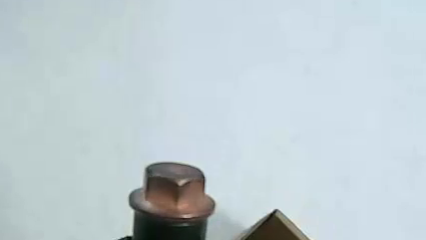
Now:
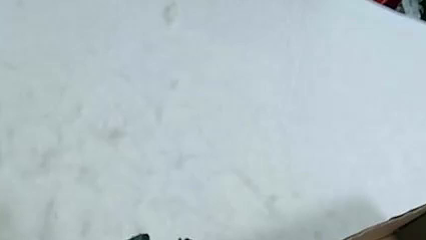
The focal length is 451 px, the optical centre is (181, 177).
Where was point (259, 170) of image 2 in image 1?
[91, 210]
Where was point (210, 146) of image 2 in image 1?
[30, 202]
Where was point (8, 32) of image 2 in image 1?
out of view
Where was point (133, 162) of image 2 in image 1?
out of view
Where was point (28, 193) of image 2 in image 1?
out of view
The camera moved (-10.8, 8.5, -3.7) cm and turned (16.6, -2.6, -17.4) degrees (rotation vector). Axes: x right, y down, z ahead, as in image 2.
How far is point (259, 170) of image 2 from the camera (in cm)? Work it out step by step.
Match in image 1: (91, 210)
Lens distortion: small
Without the rotation = (91, 210) rotated by (-16.6, 2.6, 17.4) degrees = (81, 317)
Shift in x = 81 − 259 = -178 px
Pixels from centre = 81 − 181 = -100 px
Depth = (focal length × move right − pixels from centre × move ahead) / shift = (451 × (-10.8) − (-100) × (-3.7)) / (-178) = (-4870.8 − 370) / (-178) = -5240.8 / (-178) = 29.4 cm
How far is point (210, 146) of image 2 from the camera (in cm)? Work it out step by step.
Match in image 1: (30, 202)
Lens distortion: small
Without the rotation = (30, 202) rotated by (-16.6, 2.6, 17.4) degrees = (25, 289)
Shift in x = 25 − 210 = -185 px
Pixels from centre = 25 − 181 = -156 px
Depth = (focal length × move right − pixels from centre × move ahead) / shift = (451 × (-10.8) − (-156) × (-3.7)) / (-185) = (-4870.8 − 577.2) / (-185) = -5448 / (-185) = 29.4 cm
